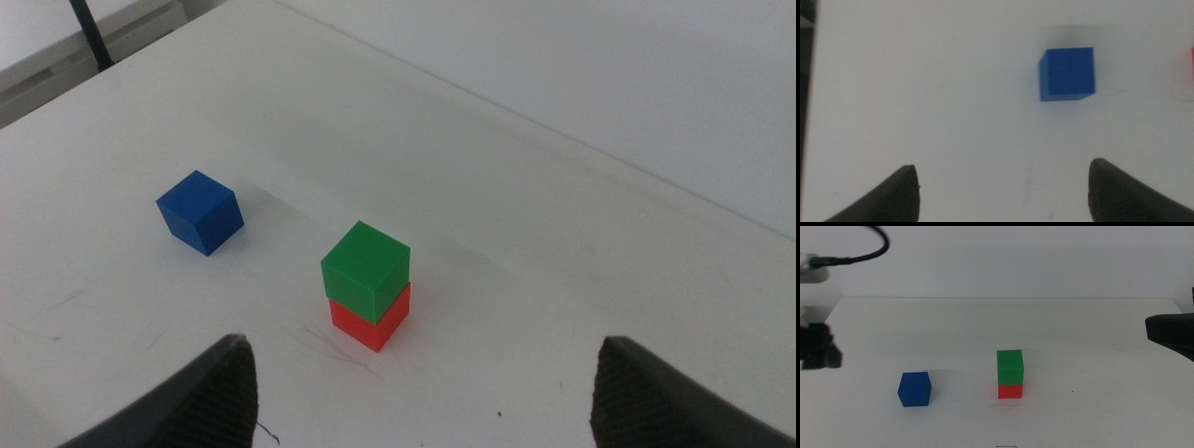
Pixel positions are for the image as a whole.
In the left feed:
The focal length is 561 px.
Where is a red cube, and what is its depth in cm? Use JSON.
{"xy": [375, 333], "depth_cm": 46.4}
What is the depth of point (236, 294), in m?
0.52
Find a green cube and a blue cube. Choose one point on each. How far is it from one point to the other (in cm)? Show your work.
Green cube: at (366, 264), depth: about 42.4 cm
Blue cube: at (199, 212), depth: about 51.0 cm
Difference in the image plane: about 16.0 cm
Depth difference = 51.0 - 42.4 = 8.6 cm
Total distance = sqrt(difference in the image plane^2 + depth difference^2) = sqrt(16.0^2 + 8.6^2) = 18.2 cm
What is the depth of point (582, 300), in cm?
52.7
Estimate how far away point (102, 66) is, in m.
0.81
